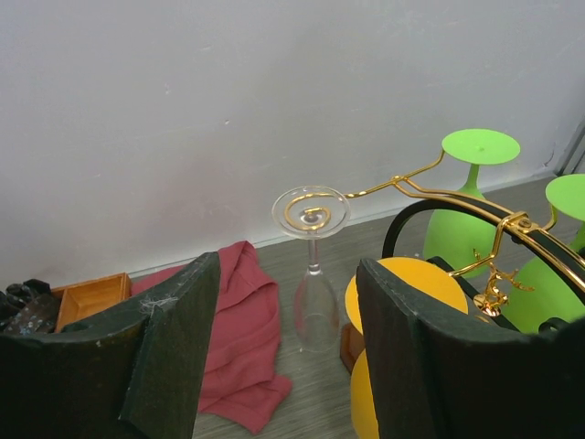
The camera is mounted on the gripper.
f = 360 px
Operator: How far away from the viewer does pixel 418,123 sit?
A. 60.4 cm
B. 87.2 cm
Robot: A
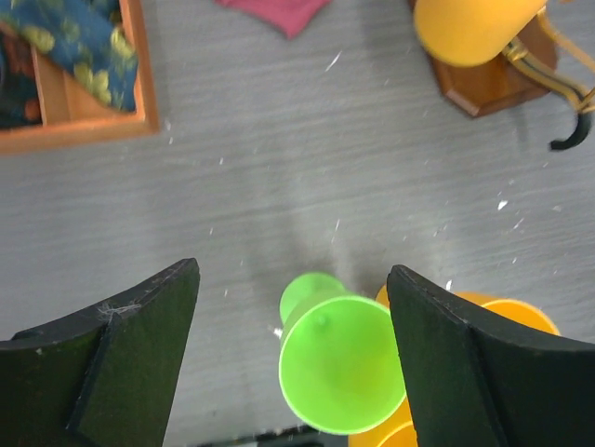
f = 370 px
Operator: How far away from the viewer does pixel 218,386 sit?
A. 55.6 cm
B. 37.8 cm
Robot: B
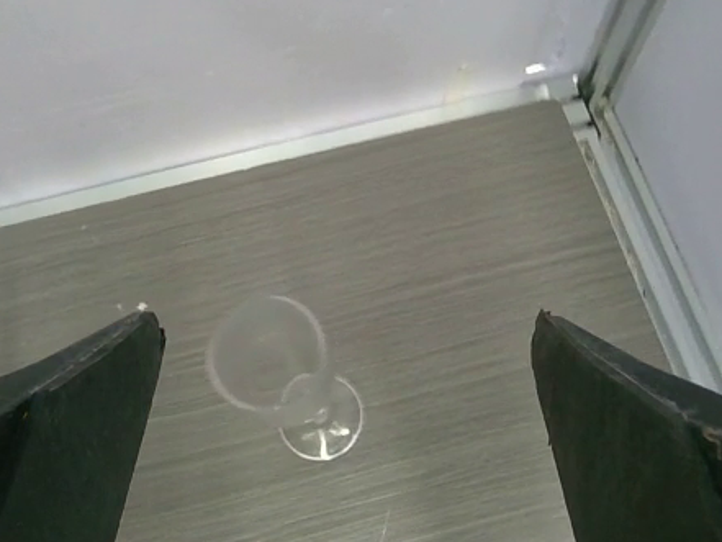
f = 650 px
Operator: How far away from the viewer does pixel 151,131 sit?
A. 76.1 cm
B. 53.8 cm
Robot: B
